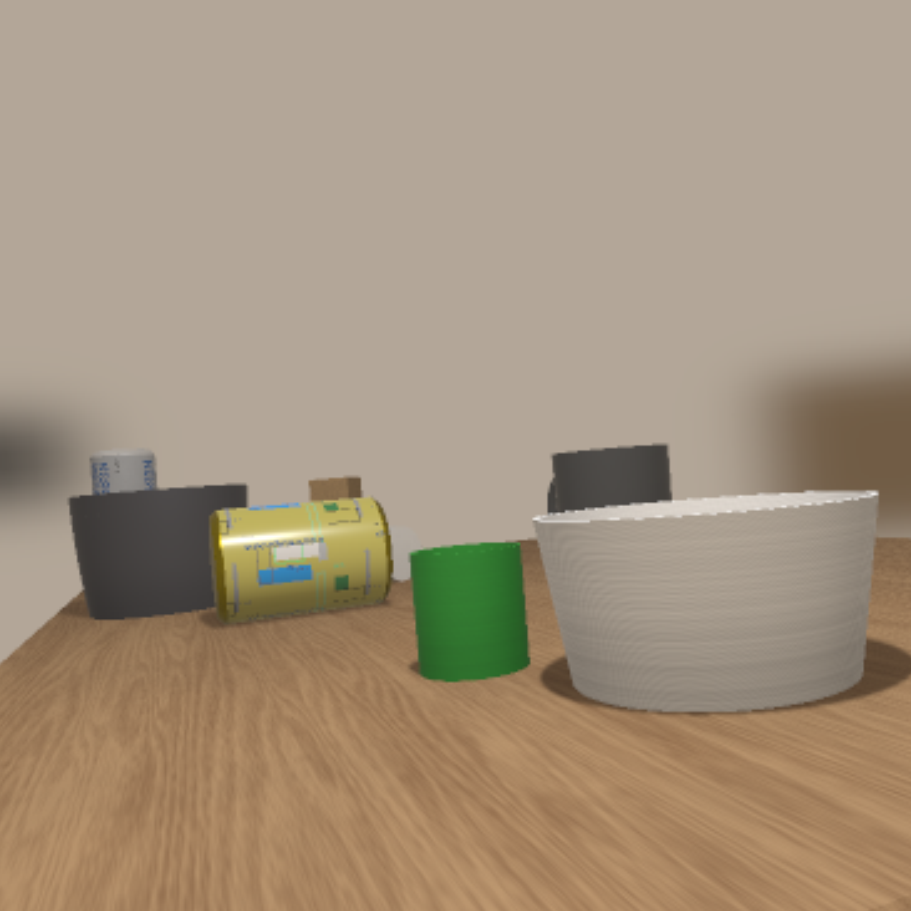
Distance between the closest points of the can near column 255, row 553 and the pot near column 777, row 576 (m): 0.230
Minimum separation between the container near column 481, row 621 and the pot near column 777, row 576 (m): 0.017
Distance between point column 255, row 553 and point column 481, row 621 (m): 0.245
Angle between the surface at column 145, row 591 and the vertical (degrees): 7
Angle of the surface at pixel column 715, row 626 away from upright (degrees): 9
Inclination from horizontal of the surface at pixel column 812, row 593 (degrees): 81
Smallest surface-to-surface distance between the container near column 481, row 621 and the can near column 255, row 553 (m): 0.188
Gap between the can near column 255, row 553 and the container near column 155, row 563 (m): 0.056
